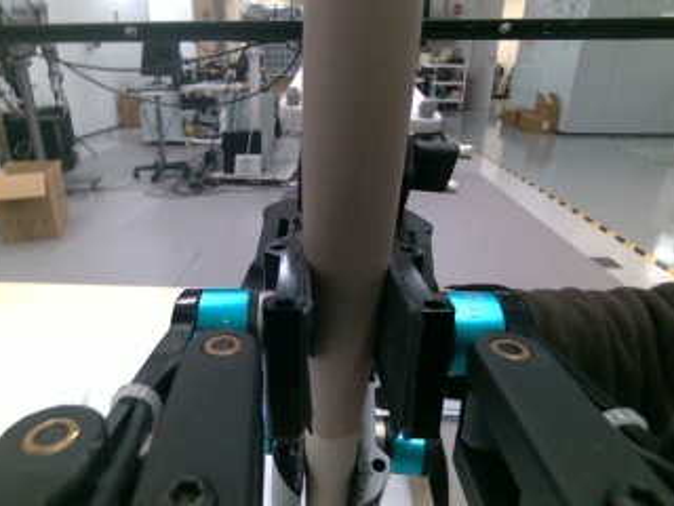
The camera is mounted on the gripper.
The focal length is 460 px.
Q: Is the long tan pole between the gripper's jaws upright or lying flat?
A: Upright
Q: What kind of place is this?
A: It looks like a lab or workshop with a smooth grey floor and equipment in the background.
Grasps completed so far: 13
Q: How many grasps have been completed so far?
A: 13 grasps
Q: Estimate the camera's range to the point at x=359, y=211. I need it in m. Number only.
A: 0.084
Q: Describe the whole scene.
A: A black gripper with bright blue metal parts has its jaws on either side of a tan pole. Behind it is a large room with a grey floor, an office chair, equipment and some cardboard boxes. A dark, ribbed sleeve-like shape is at the right edge.
